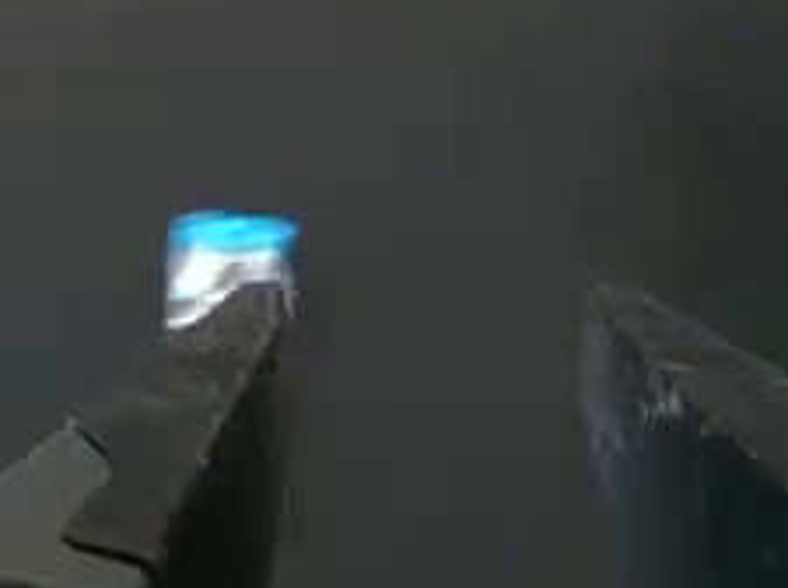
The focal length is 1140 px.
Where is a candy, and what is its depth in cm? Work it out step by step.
Position in the image: (232, 250)
Edges: (166, 269), (292, 269)
Span in pixels = 292 - 166 = 126 px
True span ≈ 4.0 cm
Depth = focal length * true span / span in pixels = 1140 * 4.0 / 126 = 36.2 cm
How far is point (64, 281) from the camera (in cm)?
35.4
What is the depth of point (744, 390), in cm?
8.1
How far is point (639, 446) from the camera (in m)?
0.091
